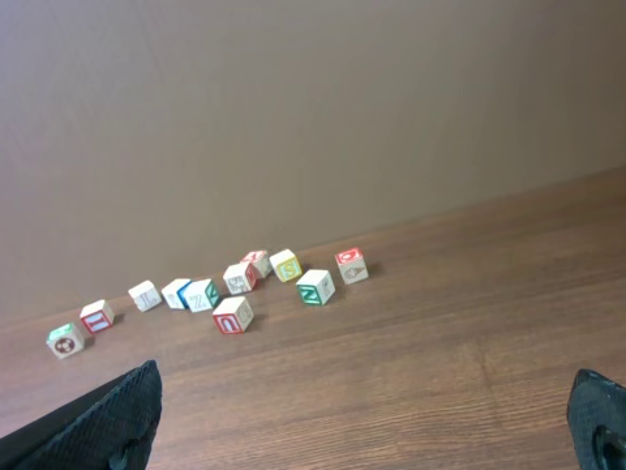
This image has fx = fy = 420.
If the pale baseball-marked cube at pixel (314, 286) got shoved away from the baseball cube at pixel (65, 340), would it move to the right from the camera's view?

yes

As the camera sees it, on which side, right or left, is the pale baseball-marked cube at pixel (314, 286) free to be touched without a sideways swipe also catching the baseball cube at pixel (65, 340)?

right

